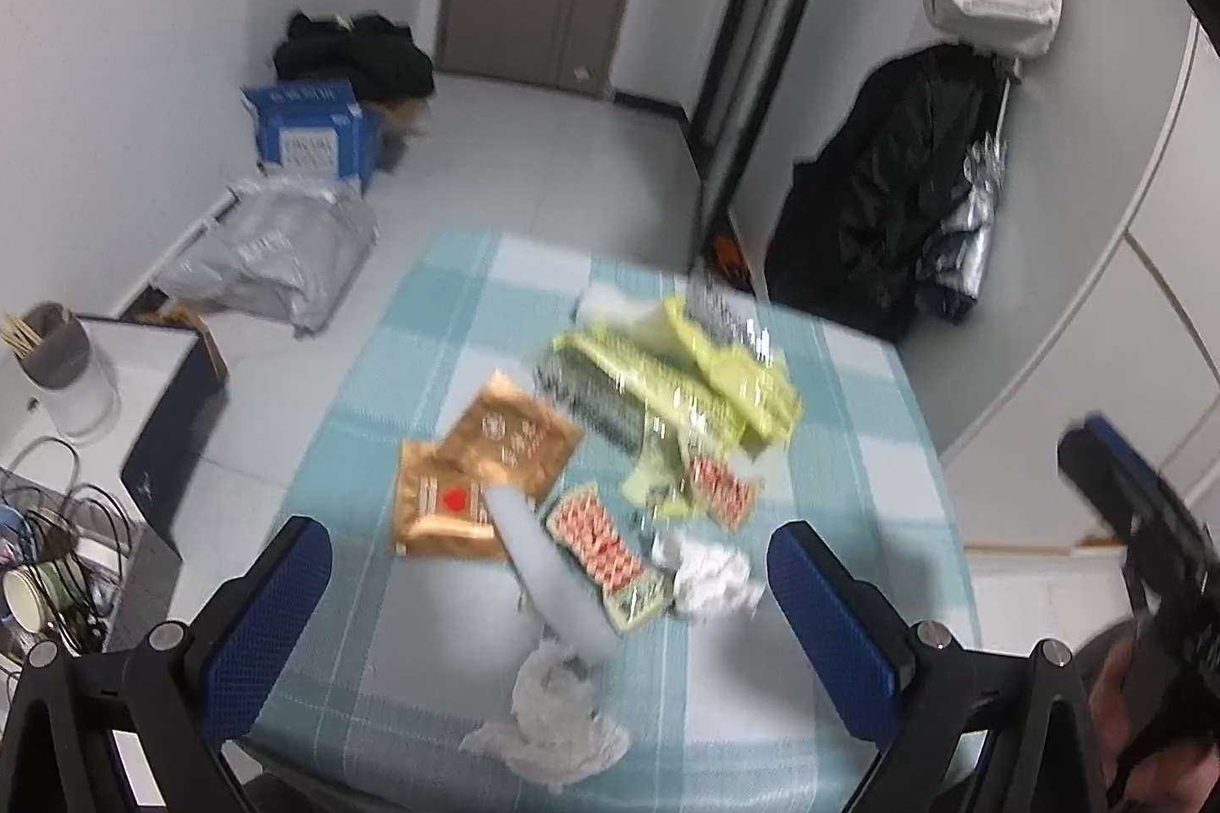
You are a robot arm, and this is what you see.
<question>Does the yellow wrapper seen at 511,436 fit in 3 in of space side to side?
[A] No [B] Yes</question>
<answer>B</answer>
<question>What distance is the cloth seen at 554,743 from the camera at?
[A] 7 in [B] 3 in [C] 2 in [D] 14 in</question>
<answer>A</answer>
